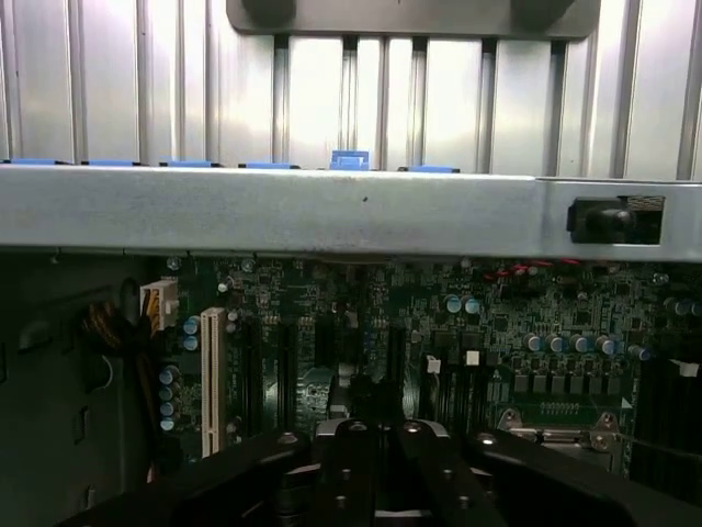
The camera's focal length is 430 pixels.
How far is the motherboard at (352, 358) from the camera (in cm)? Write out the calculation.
True size ≈ 27.0 cm
Opposite edges: (164, 353), (640, 368)
Size in pixels = sqrt((640 - 164)^2 + (368 - 353)^2) = 476 px
Distance = focal length * true size / size in pixels = 430 * 27.0 / 476 = 24.4 cm
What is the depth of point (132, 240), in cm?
9.0
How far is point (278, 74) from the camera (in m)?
0.251
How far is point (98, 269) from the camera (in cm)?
19.8
